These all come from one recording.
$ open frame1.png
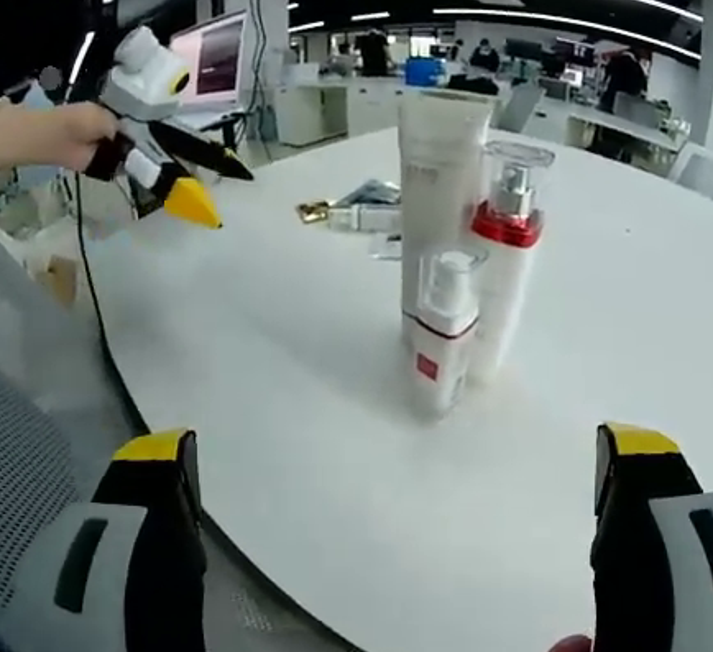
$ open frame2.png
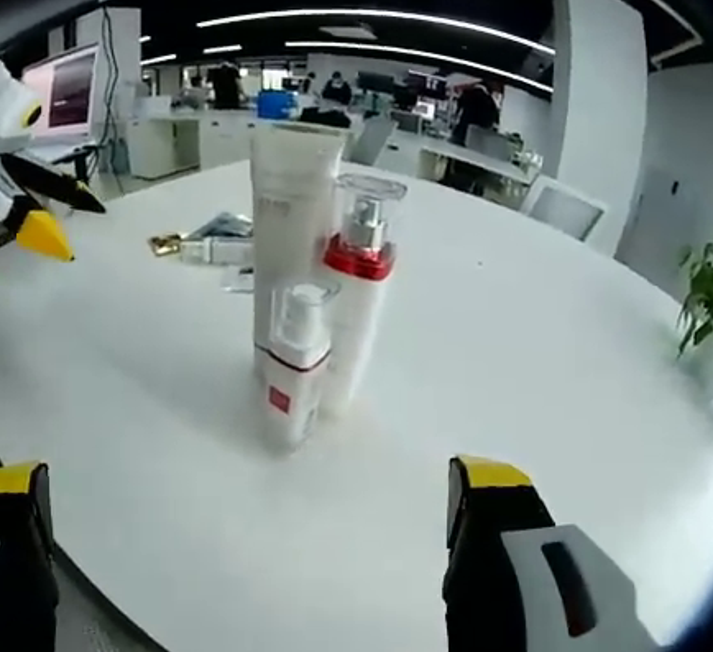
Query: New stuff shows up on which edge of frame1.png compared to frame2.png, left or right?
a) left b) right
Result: a
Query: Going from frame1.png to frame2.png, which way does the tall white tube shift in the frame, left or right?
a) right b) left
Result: b
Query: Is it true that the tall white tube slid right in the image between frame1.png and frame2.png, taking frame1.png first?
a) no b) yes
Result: a
